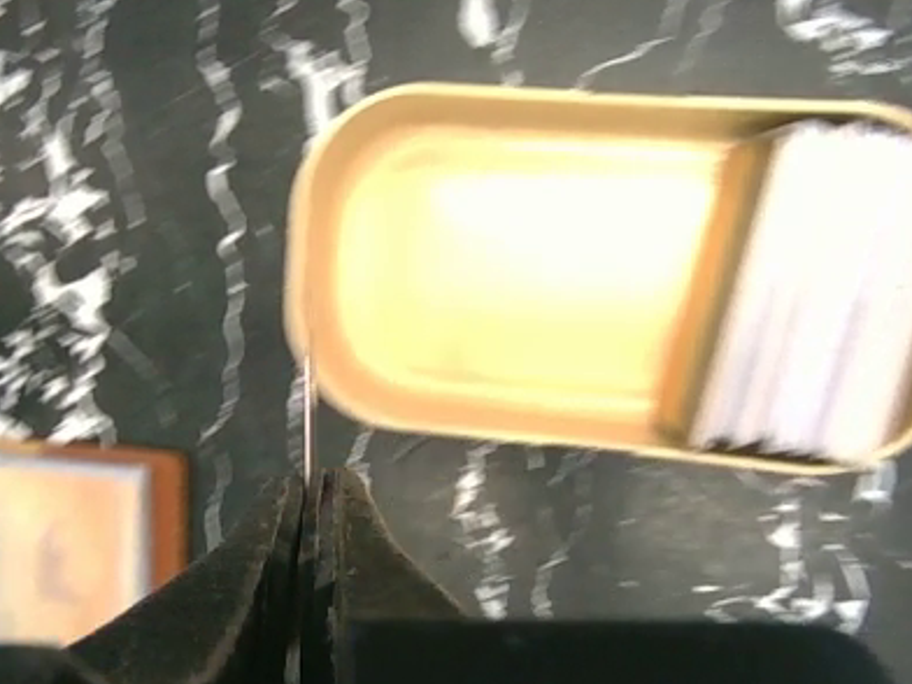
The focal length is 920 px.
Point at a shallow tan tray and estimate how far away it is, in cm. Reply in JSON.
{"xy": [513, 259], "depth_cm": 30.3}
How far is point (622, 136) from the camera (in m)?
0.286
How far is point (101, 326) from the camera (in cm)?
34.0
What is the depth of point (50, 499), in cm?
34.3
